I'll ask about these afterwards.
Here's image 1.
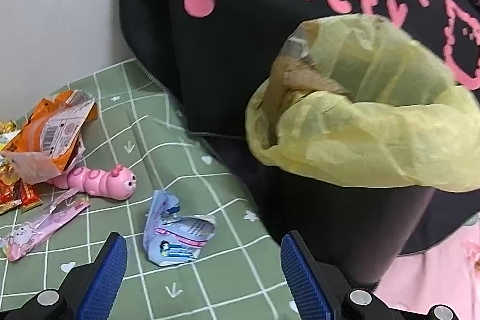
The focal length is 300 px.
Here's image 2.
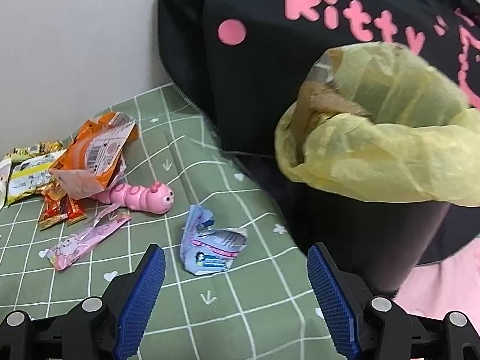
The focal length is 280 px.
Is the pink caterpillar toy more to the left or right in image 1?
left

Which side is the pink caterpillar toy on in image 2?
left

